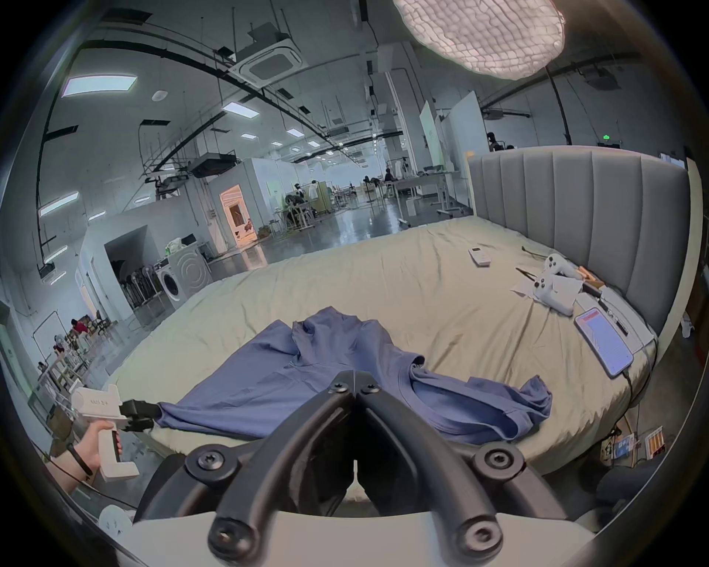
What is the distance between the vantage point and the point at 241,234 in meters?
7.398

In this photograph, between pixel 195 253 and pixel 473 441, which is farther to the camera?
pixel 195 253

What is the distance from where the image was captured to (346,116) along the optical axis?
6.385 meters

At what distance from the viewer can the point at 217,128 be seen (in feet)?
17.603

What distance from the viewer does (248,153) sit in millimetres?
6434

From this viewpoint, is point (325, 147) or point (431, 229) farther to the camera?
point (325, 147)

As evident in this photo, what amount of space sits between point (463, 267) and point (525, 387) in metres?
0.433

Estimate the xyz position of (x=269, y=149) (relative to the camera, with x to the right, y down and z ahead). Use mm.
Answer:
(-3314, -5200, 6637)

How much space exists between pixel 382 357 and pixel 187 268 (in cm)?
302.5

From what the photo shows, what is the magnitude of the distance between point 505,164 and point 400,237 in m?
0.623

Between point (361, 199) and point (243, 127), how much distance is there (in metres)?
5.505

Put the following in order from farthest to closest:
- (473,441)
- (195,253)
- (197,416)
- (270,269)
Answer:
1. (195,253)
2. (270,269)
3. (197,416)
4. (473,441)

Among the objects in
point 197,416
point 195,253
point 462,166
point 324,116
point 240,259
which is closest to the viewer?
point 197,416

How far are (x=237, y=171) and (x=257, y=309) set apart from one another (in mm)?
8130

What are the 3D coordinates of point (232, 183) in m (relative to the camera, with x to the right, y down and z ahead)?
(-4.661, -3.800, 6.508)

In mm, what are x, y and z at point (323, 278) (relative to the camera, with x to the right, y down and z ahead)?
(-122, -22, 818)

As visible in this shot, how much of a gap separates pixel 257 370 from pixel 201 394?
171 millimetres

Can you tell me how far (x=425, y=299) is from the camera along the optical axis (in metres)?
0.512

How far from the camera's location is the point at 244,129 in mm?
5795

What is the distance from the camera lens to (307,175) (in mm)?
7149

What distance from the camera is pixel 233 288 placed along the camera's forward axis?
104.3 cm

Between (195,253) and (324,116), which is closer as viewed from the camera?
(195,253)

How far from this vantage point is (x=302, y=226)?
20.649 feet
